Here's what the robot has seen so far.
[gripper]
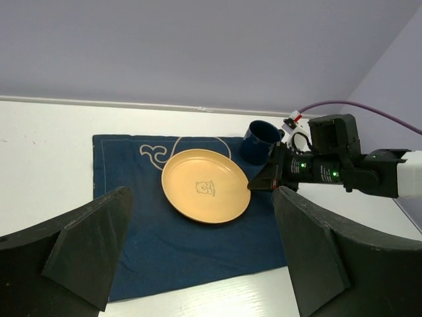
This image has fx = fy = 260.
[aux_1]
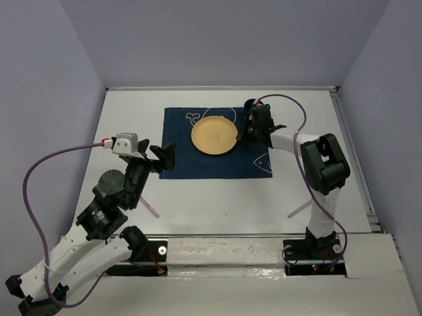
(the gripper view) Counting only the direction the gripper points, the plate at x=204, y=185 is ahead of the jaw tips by 24.4 cm.
